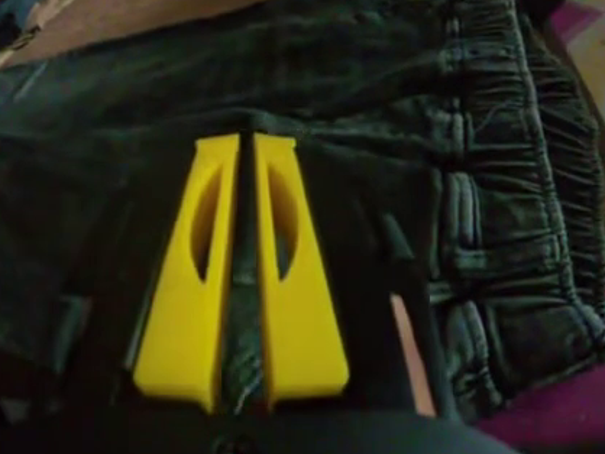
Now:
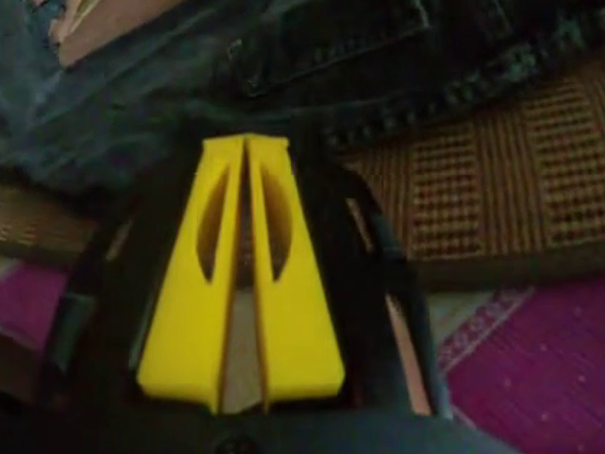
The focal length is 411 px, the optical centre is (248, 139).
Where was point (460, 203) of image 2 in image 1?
hidden
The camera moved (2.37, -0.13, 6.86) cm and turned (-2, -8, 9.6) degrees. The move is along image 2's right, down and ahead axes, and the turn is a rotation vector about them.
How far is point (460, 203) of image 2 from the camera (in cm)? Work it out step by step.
In image 1: hidden, so can't triangulate
Depth ≈ 25.2 cm
